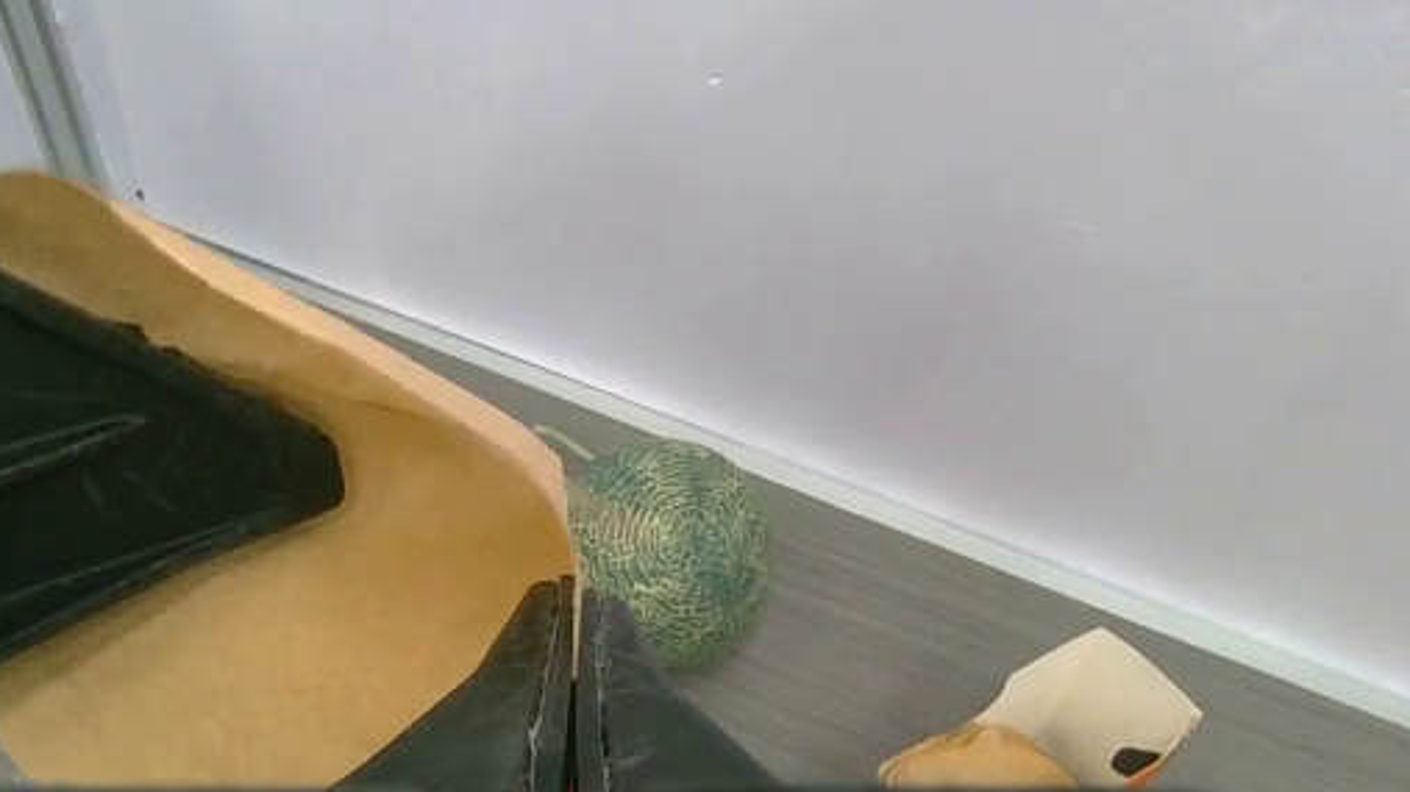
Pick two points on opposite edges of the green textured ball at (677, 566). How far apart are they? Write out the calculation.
Real span ≈ 11.6 cm
Endpoints: (651, 440), (698, 666)
Span in pixels = √((698 - 651)² + (666 - 440)²) = 231 px
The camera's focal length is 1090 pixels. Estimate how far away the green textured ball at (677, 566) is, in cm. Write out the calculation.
Distance from the camera = focal length × real span / span in pixels = 1090 × 11.6 / 231 = 54.7 cm
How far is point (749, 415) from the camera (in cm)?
71.5
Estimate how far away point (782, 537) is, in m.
0.670
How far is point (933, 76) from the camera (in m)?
0.513
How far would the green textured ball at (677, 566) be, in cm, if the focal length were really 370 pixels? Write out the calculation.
Distance from the camera = focal length × real span / span in pixels = 370 × 11.6 / 231 = 18.6 cm
